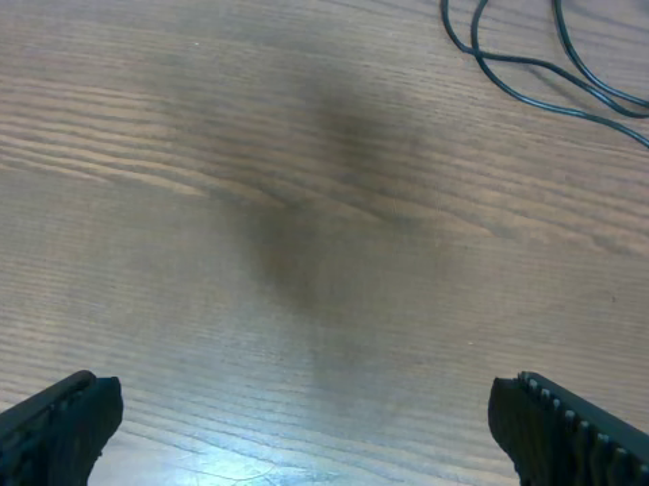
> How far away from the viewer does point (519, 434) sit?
Measured from the camera, point (519, 434) is 0.097 meters away.
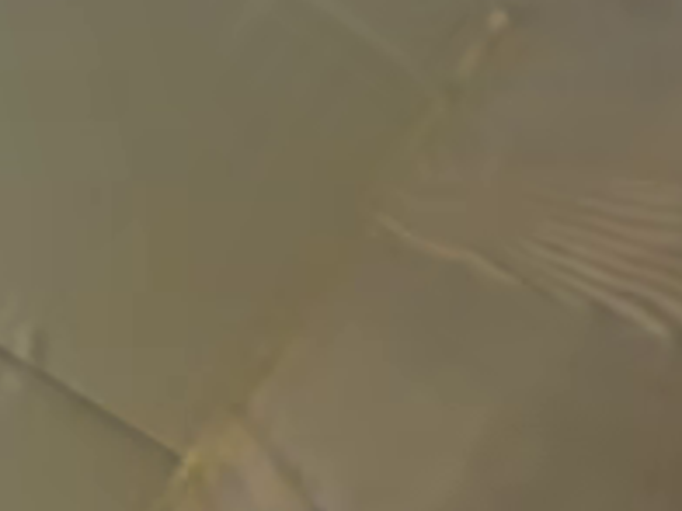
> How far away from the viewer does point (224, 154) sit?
Measured from the camera, point (224, 154) is 0.945 meters away.
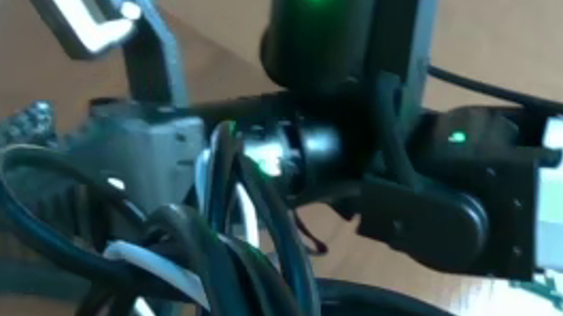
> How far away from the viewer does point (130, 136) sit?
Measured from the camera, point (130, 136) is 0.223 meters away.
